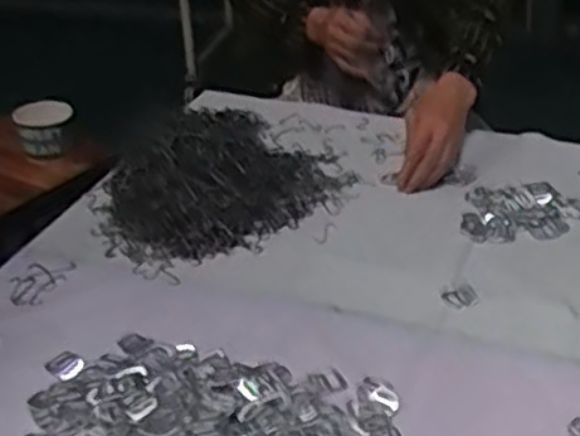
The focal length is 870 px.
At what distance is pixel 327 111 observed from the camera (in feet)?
4.051

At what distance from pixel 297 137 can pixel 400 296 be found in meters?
0.381

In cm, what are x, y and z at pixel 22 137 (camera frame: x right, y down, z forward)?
(-41.9, -12.3, 143.3)

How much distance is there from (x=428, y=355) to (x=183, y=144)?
357 millimetres

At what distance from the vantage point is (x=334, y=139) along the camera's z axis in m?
1.178

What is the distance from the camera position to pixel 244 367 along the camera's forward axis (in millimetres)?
762

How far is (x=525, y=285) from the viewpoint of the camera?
0.876 m

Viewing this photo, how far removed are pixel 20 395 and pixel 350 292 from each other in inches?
12.53

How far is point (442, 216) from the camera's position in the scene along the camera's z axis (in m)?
0.981

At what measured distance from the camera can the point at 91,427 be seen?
69.5 cm

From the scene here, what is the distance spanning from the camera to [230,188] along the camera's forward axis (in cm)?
97.3

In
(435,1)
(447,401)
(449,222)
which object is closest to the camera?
(447,401)

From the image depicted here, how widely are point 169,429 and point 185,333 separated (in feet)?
0.499

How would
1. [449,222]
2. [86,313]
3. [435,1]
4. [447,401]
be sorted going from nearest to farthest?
[447,401] → [86,313] → [449,222] → [435,1]

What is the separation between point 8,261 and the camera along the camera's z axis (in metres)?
0.926

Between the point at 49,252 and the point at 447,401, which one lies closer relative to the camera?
the point at 447,401

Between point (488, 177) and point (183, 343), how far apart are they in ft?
1.508

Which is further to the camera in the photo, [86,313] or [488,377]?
[86,313]

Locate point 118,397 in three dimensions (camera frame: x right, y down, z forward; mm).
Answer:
(-138, 147, 717)

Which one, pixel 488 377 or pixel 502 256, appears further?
pixel 502 256

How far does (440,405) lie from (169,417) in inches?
9.01

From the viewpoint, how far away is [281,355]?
790 mm

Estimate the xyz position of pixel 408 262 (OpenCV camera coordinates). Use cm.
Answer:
(12.5, 4.7, 90.3)
